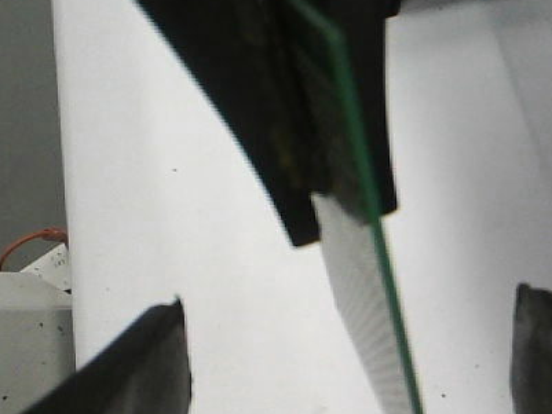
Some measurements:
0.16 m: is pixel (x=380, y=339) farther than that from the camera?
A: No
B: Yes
A: No

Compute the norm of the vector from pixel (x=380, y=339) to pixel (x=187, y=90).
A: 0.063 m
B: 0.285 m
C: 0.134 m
B: 0.285 m

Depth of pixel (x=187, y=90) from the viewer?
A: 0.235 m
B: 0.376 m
B: 0.376 m

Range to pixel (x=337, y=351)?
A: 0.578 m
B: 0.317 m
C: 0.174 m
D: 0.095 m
B: 0.317 m

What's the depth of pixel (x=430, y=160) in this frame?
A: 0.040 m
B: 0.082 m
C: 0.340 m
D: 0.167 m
C: 0.340 m

